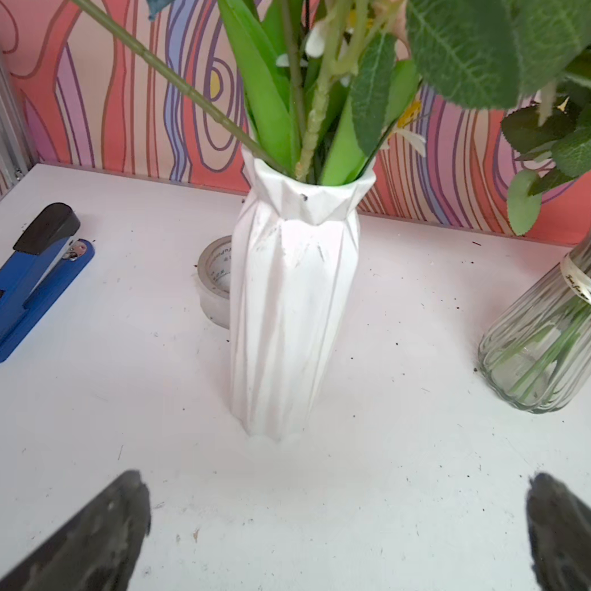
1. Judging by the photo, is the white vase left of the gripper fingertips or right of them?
Left
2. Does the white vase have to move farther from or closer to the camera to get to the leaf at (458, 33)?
Closer
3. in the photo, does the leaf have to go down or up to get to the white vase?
Down
